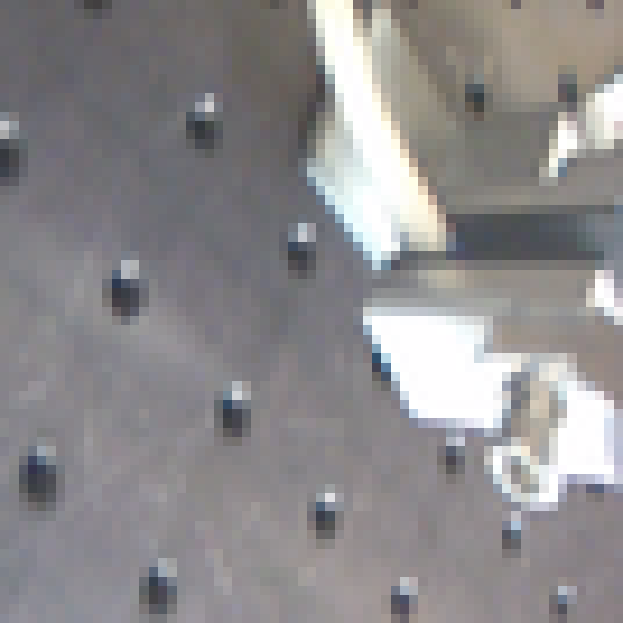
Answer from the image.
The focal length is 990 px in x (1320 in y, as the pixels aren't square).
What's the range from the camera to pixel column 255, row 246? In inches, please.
6.2in.
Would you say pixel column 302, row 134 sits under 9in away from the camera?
Yep.
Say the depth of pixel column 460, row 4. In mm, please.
195mm.
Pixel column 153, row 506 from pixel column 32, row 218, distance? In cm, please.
3.7cm.
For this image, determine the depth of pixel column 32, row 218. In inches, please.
5.2in.
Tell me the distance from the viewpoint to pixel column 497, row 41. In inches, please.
8.0in.
